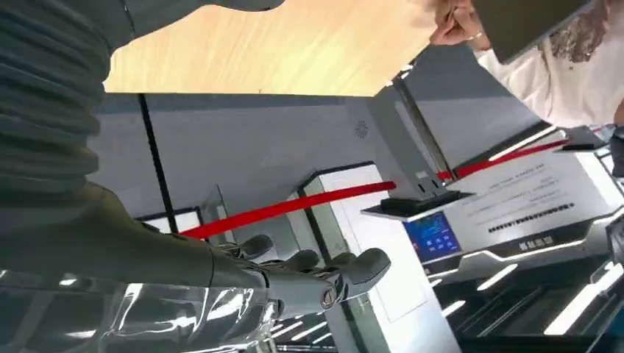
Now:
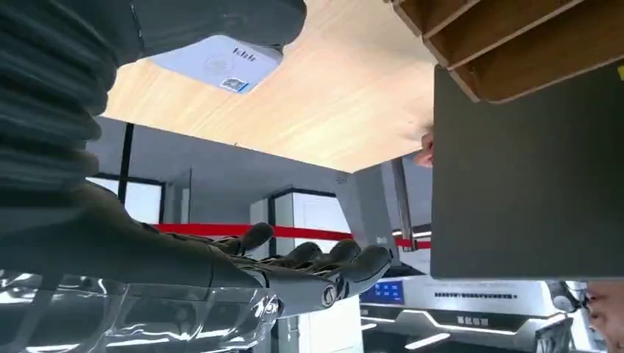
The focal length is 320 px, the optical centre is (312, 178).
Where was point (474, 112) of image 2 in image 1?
out of view
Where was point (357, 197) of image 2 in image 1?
[384, 144]
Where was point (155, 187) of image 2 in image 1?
[192, 213]
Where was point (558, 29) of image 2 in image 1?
out of view
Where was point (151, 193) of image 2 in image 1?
[191, 220]
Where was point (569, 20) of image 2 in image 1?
out of view
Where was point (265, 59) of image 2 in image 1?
out of view
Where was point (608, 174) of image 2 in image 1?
out of view
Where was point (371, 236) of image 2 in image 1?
[410, 176]
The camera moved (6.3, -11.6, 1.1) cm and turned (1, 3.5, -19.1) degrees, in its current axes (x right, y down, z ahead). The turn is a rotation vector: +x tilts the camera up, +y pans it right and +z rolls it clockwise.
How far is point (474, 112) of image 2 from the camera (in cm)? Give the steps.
In image 1: out of view, so can't triangulate
Depth ≈ 29.3 cm
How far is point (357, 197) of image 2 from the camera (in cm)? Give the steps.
In image 1: (384, 144)
Lens distortion: small
Corrected for the turn = (384, 144) rotated by (-1, -3.5, 19.1) degrees = (370, 172)
Parallax in y = 172 − 197 = -25 px
Pixels from centre = 172 − 178 = -6 px
Depth = (focal length × move down − pixels from centre × move ahead) / parallax = (320 × (-11.6) − (-6) × 1.1) / (-25) = (-3712 − (-6.6)) / (-25) = -3705.4 / (-25) = 148.2 cm
